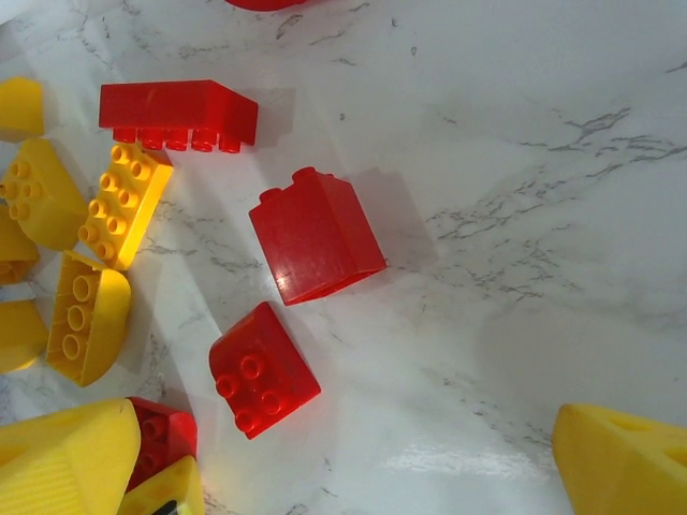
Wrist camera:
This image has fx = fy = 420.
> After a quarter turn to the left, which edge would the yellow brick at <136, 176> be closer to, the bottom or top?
bottom
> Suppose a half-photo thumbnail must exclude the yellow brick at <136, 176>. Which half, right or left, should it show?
right
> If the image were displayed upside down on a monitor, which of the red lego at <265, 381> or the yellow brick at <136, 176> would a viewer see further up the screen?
the red lego
